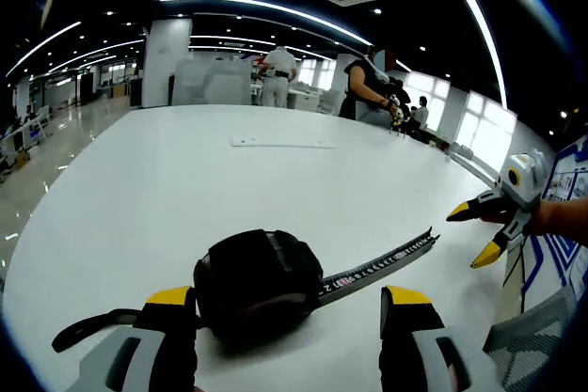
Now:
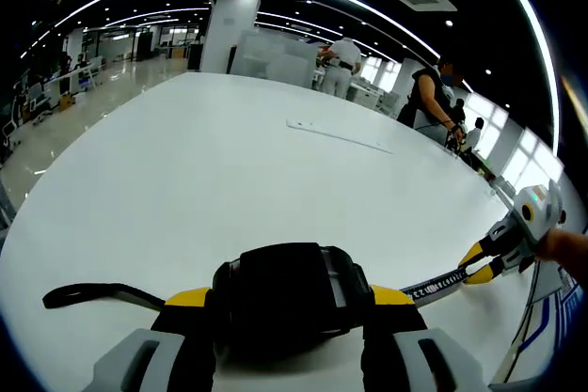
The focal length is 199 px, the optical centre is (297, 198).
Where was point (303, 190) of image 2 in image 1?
[257, 200]
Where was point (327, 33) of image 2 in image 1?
[260, 45]
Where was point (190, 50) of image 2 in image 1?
[130, 86]
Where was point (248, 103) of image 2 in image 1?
[193, 131]
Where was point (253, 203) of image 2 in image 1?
[215, 221]
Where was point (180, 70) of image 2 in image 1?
[123, 108]
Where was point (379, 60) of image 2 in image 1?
[314, 61]
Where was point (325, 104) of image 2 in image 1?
[266, 117]
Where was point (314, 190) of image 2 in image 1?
[267, 198]
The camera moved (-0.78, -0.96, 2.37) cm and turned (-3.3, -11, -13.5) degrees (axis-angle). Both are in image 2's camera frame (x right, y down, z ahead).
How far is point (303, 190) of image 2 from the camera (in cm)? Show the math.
Same point in image 1: (257, 200)
Lens distortion: small
Without the rotation = (257, 200) rotated by (3.3, 11, 13.5) degrees = (297, 184)
Shift in x = 297 - 303 = -6 px, too small to triangulate
Estimated depth ≈ 25.8 cm
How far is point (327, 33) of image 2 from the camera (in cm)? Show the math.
Same point in image 1: (260, 45)
Lens distortion: too large to triangulate
Estimated depth ≈ 450.4 cm
